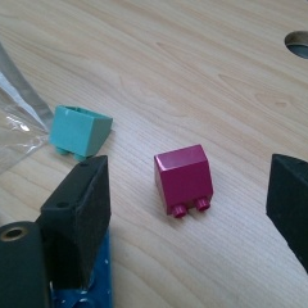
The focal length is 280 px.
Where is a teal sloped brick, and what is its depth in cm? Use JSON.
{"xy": [80, 132], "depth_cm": 19.5}
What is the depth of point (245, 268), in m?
0.168
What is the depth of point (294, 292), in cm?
16.1
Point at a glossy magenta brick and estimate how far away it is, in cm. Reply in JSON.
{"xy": [185, 177], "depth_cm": 17.2}
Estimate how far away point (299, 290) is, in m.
0.162
